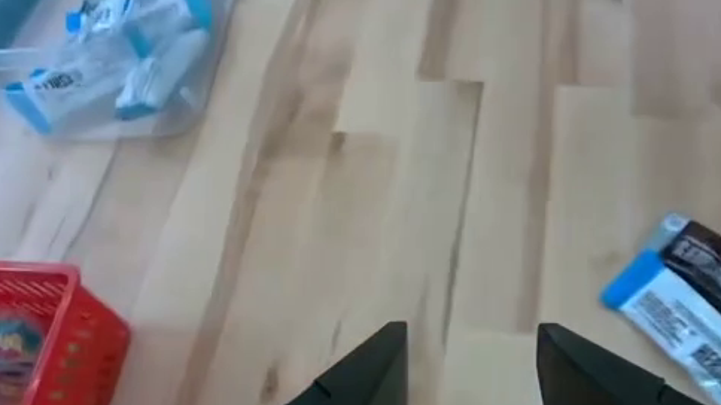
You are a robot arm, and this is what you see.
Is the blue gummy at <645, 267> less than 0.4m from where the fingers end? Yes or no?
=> yes
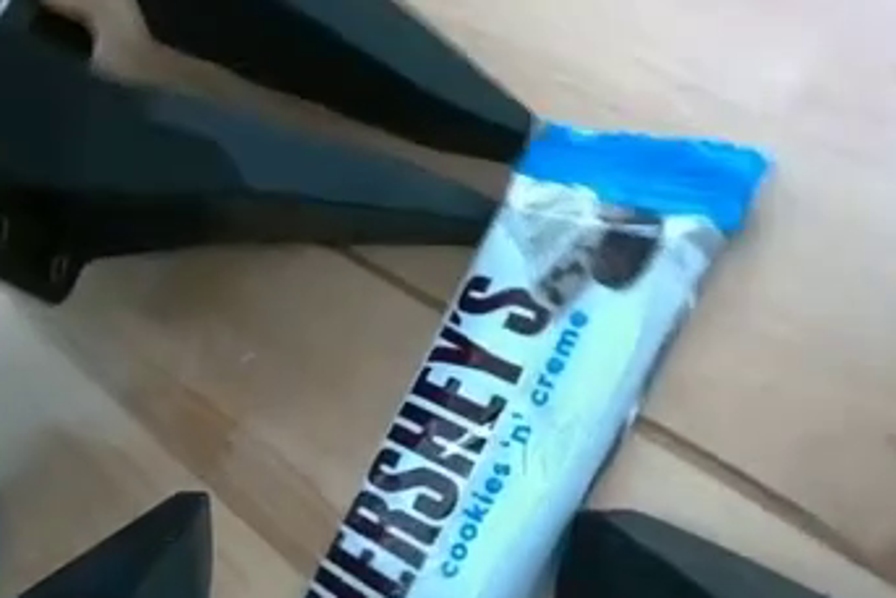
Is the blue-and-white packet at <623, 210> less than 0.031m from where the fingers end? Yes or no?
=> no
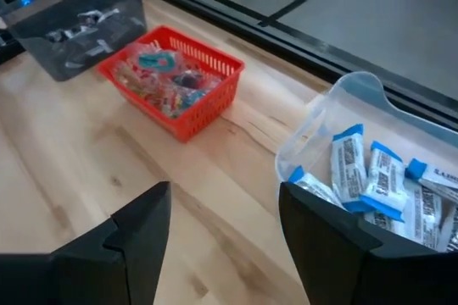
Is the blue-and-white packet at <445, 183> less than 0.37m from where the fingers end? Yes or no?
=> yes
